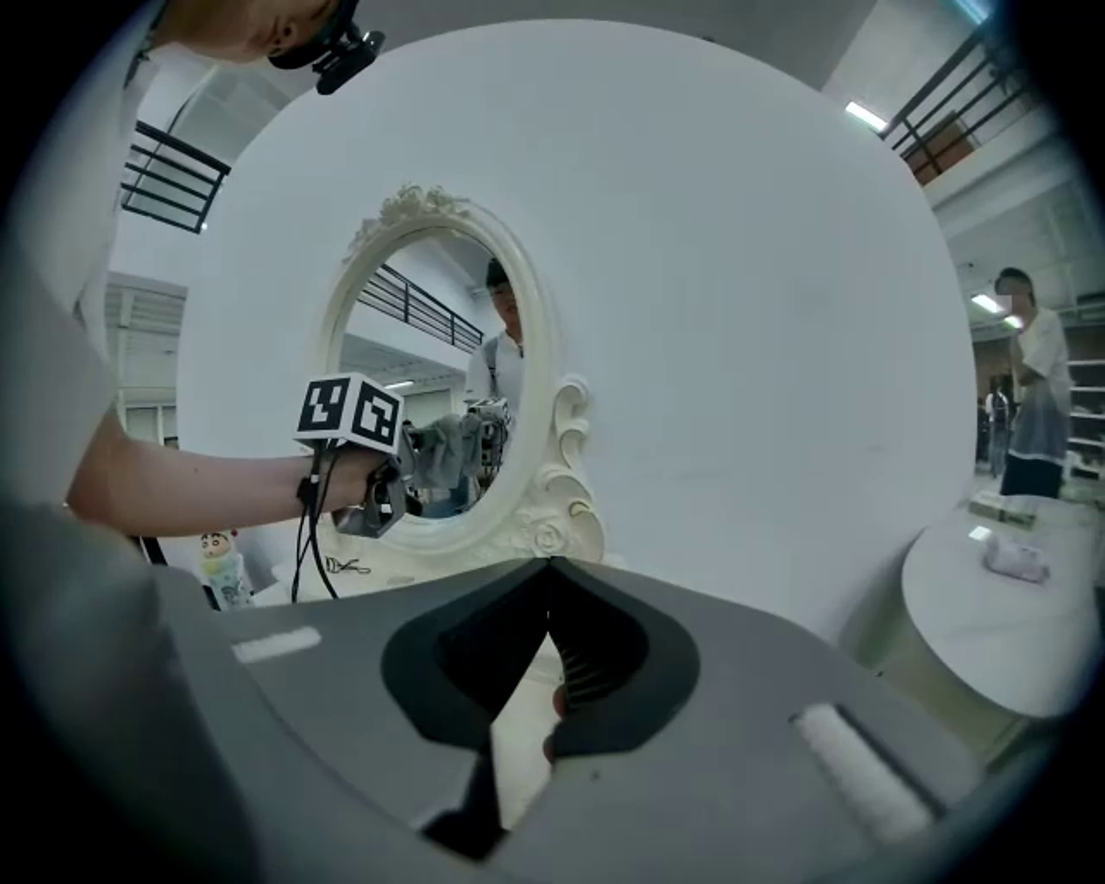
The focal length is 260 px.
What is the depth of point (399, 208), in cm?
36.3
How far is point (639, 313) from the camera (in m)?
0.35
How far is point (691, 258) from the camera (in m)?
0.34
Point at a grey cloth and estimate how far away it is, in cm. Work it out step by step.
Position in the image: (446, 458)
Edge pixels: (444, 487), (447, 414)
Apparent size = sqrt((447 - 444)^2 + (487 - 414)^2) = 73 px
Actual size: about 10.6 cm
Distance = focal length * actual size / apparent size = 260 * 10.6 / 73 = 37.8 cm
